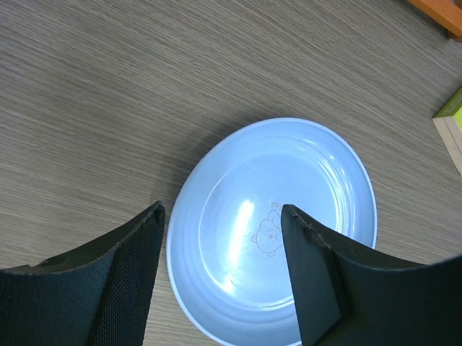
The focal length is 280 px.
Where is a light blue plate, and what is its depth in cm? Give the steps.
Position in the image: (228, 273)
Edge pixels: (195, 324), (338, 136)
Size in the image = √((338 - 195)² + (324 - 136)²) = 236 px
Actual size ≈ 19.5 cm
Depth = focal length · actual size / size in the image = 280 · 19.5 / 236 = 23.1 cm
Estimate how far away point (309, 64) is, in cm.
26.6
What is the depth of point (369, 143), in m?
0.297
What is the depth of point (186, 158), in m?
0.232
